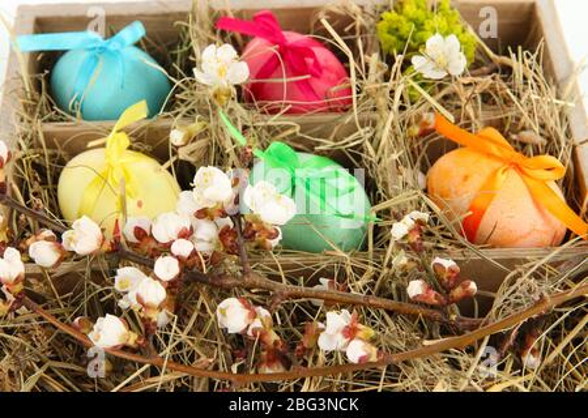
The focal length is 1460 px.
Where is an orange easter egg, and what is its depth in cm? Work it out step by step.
Position in the image: (503, 208)
Edge pixels: (434, 165), (559, 242)
Size in pixels = sqrt((559 - 434)^2 + (242 - 165)^2) = 147 px
Real size ≈ 6.2 cm
Distance = focal length * real size / size in pixels = 1460 * 6.2 / 147 = 61.6 cm
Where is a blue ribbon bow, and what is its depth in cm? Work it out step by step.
Position in the image: (84, 43)
Edge pixels: (22, 51), (144, 35)
Size in pixels = sqrt((144 - 22)^2 + (51 - 35)^2) = 123 px
Real size ≈ 5.6 cm
Distance = focal length * real size / size in pixels = 1460 * 5.6 / 123 = 66.5 cm
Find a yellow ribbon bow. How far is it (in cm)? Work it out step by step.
Position in the image: (115, 162)
Edge pixels: (89, 214), (141, 101)
Size in pixels = sqrt((141 - 89)^2 + (214 - 101)^2) = 124 px
Real size ≈ 5.3 cm
Distance = focal length * real size / size in pixels = 1460 * 5.3 / 124 = 62.4 cm
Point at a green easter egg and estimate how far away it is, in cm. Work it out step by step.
Position in the image: (318, 213)
Edge pixels: (252, 169), (365, 238)
Size in pixels = sqrt((365 - 252)^2 + (238 - 169)^2) = 132 px
Real size ≈ 5.5 cm
Distance = focal length * real size / size in pixels = 1460 * 5.5 / 132 = 60.8 cm
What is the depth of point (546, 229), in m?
0.617
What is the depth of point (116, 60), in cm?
66.5
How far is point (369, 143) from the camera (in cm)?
63.4
